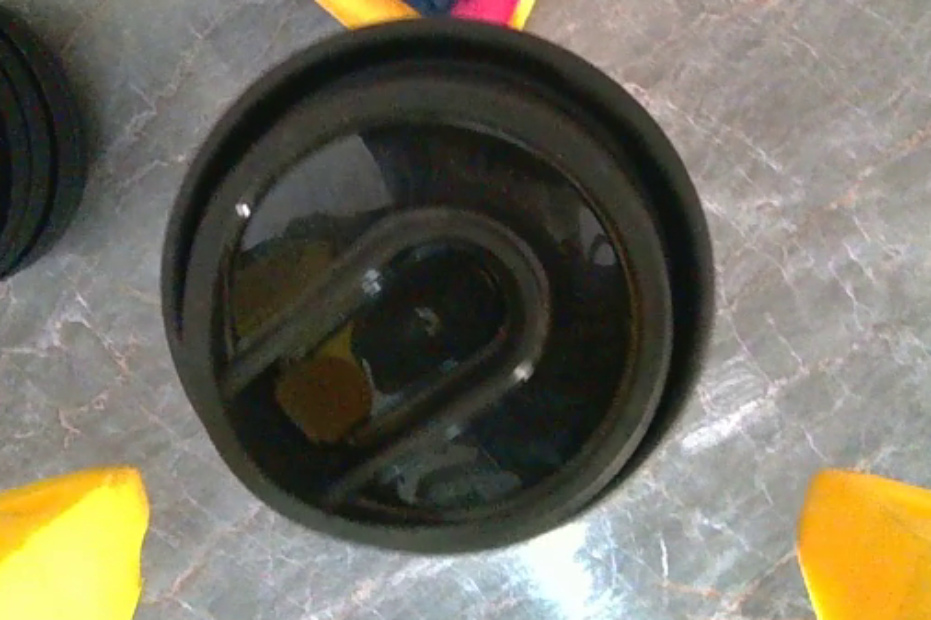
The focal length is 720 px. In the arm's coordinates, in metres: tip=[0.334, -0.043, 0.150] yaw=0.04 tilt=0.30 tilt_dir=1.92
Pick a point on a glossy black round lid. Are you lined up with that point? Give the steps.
Glossy black round lid: pixel (440, 332)
Spot straight below the gripper: (483, 457)
Offset right in the image ≈ -0.006 m
Offset up in the image ≈ 0.018 m
Image right, in the arm's axes = (cos(yaw), sin(yaw)) = (cos(0.04), sin(0.04)) = (0.999, 0.040)
Image up, in the arm's axes = (-sin(yaw), cos(yaw)) = (-0.040, 0.999)
Move = offset right * image right + offset up * image up = -0.006 * (0.999, 0.040) + 0.018 * (-0.040, 0.999) = (-0.007, 0.018) m
Target = tip + move = (0.334, -0.043) + (-0.007, 0.018) = (0.327, -0.025) m
Distance to move = sqrt((-0.007)^2 + 0.018^2) = 0.019 m
Lined up (within 0.02 m)? 0.019 < 0.02, so yes
